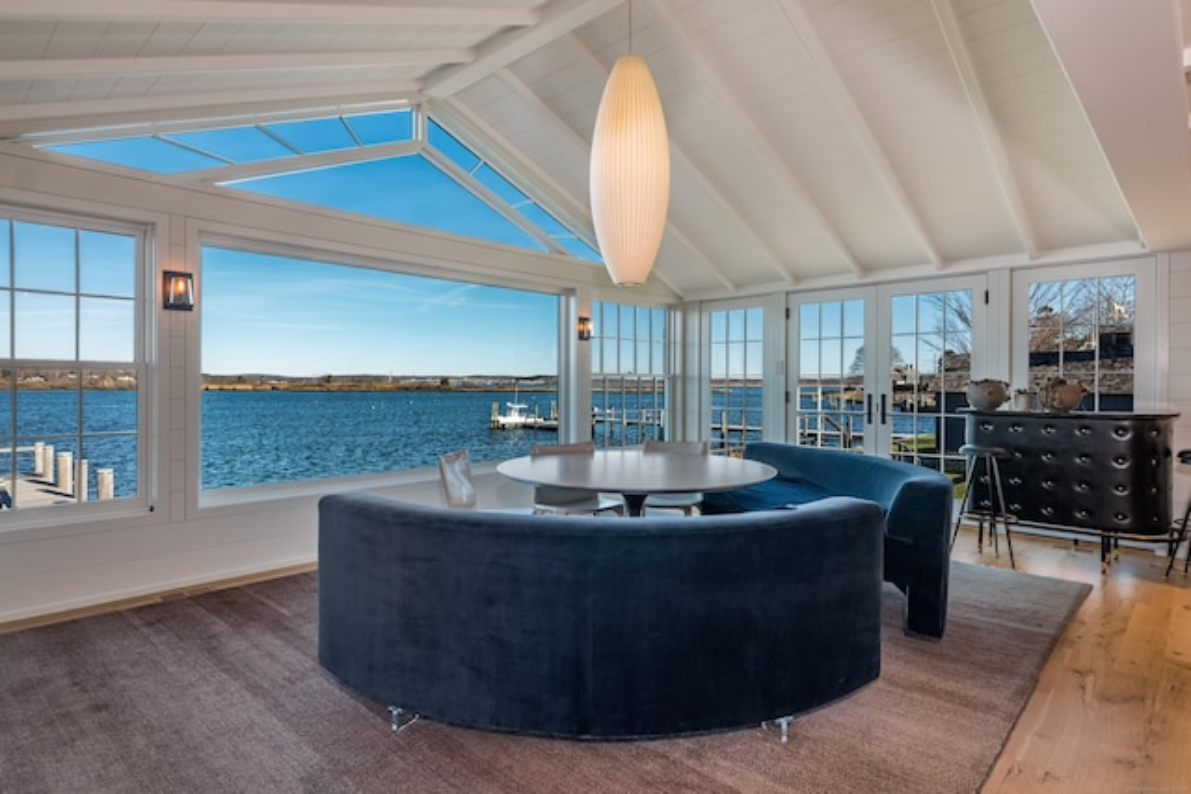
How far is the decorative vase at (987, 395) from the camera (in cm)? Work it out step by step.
Endpoints: (966, 394), (1009, 394)
True size ≈ 31.8 cm
Size in the image = 1009 - 966 = 43 px
Focal length ≈ 630 px
Distance = focal length × true size / size in the image = 630 × 31.8 / 43 = 465.9 cm
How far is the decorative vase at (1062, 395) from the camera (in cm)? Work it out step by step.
Endpoints: (1039, 392), (1086, 392)
True size ≈ 32.0 cm
Size in the image = 1086 - 1039 = 47 px
Distance = focal length × true size / size in the image = 630 × 32.0 / 47 = 428.9 cm
